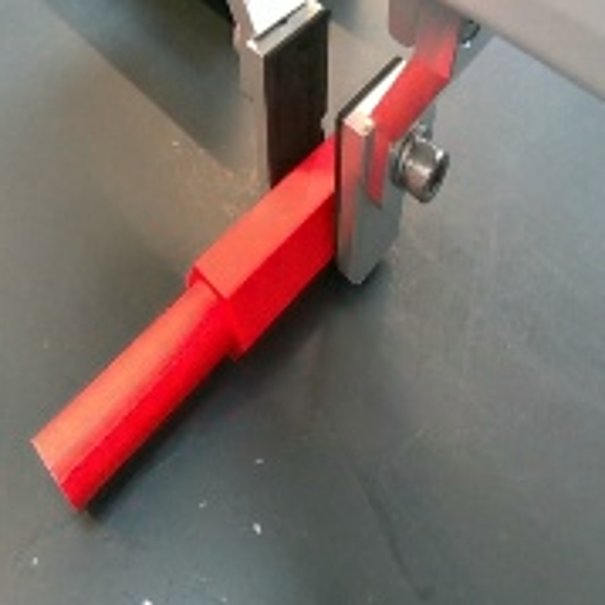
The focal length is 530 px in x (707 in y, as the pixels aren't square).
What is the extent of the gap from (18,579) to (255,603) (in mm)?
51

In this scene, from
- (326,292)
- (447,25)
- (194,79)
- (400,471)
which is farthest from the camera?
(194,79)

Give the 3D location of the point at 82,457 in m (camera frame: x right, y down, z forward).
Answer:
(-0.049, 0.026, 0.117)

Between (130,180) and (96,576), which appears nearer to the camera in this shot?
(96,576)

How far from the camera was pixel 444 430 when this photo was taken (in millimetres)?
128

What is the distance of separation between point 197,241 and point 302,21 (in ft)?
0.18

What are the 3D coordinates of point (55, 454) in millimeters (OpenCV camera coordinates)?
(-55, 25, 115)

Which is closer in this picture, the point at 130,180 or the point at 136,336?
the point at 136,336

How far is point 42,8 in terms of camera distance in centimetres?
20.9

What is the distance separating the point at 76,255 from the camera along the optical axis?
15.2 cm

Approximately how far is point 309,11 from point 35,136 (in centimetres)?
9.9

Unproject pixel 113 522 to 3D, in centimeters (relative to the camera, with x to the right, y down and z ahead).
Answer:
(-4.2, 3.7, 11.6)

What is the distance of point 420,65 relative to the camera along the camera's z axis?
114mm

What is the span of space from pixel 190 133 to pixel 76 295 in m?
0.06

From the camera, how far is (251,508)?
0.389ft

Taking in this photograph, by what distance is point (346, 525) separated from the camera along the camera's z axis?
0.12 metres

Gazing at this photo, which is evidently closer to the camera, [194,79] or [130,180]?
[130,180]

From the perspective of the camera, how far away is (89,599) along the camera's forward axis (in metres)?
0.11

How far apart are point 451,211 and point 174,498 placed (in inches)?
4.02

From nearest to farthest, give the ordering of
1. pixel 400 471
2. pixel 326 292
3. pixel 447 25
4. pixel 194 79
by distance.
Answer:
1. pixel 447 25
2. pixel 400 471
3. pixel 326 292
4. pixel 194 79

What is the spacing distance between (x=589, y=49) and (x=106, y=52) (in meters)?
0.18

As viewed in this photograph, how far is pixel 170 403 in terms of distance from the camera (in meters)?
0.13

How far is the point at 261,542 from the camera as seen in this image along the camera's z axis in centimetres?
11.5
